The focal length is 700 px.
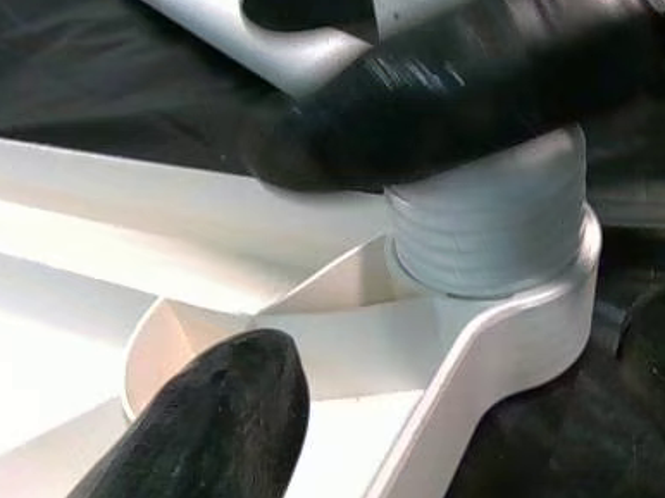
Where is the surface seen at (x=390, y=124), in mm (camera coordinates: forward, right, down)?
(120, 10, -21)

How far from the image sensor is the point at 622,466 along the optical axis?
0.538 ft

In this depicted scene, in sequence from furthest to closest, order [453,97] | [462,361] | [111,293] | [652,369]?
[111,293] > [462,361] > [453,97] > [652,369]

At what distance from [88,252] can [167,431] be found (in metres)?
0.213

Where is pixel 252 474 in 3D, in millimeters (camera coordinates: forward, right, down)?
(78, -9, 25)

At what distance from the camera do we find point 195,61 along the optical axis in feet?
1.206

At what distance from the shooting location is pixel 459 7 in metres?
0.117

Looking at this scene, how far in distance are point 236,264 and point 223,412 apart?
17.2 centimetres

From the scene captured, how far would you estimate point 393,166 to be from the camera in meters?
0.126

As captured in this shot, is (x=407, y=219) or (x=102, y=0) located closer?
(x=407, y=219)

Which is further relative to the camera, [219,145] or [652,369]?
[219,145]

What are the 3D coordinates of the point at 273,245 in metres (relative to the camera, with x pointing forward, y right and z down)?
(0.238, -0.019, -0.001)

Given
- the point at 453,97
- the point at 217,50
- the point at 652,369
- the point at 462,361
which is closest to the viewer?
the point at 652,369

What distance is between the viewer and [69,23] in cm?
43.6

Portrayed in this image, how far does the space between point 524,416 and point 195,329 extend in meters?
0.090

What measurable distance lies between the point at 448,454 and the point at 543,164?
7.0 centimetres

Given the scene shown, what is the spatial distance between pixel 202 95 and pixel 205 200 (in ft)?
0.387

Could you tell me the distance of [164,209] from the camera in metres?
0.256

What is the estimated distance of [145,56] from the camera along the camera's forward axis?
38.5 centimetres

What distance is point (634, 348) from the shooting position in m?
0.098

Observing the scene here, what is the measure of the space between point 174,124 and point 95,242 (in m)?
0.079

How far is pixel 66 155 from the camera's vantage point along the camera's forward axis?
26.3cm

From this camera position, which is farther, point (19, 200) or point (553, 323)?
point (19, 200)
